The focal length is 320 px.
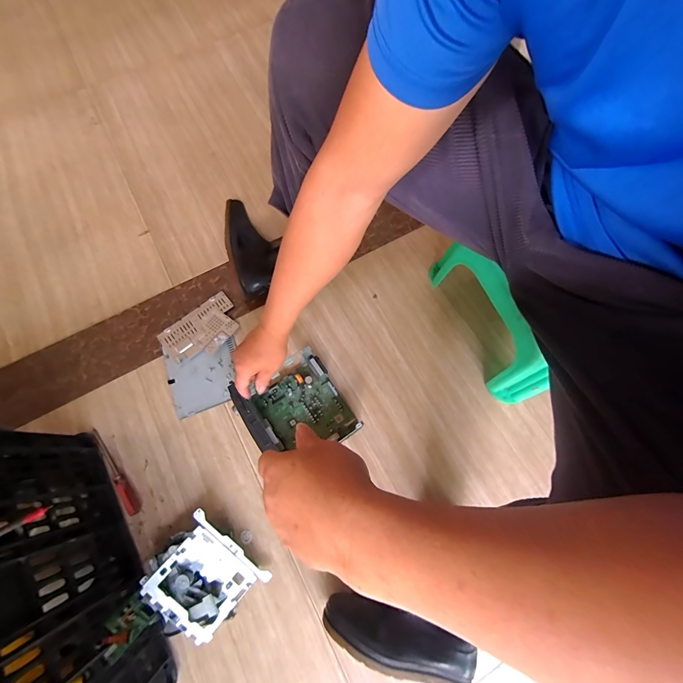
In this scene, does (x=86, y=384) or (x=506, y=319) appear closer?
(x=506, y=319)

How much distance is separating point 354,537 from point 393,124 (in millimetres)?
312

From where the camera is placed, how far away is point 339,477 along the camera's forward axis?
207 mm

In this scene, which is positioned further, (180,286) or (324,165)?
(180,286)

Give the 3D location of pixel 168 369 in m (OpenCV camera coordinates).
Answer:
(-0.387, 0.063, 0.706)

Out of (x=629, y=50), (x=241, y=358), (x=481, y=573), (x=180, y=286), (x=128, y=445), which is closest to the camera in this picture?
(x=481, y=573)

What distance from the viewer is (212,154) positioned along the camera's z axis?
0.914 metres

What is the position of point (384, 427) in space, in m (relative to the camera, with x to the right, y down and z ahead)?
(0.088, 0.177, 0.648)

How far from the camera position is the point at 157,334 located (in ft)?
2.404

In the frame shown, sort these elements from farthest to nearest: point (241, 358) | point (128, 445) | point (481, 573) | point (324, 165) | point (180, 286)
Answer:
point (180, 286)
point (128, 445)
point (241, 358)
point (324, 165)
point (481, 573)

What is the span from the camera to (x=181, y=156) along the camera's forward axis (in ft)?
3.046

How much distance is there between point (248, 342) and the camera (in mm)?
494

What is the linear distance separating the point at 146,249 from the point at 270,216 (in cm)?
32.1

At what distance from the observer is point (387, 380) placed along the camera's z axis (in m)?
0.682

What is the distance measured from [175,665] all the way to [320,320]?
2.242 ft

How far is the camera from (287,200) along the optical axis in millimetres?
526

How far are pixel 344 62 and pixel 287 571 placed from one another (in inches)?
30.52

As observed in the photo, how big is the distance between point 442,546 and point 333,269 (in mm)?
335

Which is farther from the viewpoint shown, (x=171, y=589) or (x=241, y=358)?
(x=171, y=589)

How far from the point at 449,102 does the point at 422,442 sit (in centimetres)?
55.4

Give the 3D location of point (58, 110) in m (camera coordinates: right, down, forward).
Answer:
(-0.861, -0.703, 0.960)

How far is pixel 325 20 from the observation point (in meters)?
0.298

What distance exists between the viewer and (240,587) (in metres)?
0.556
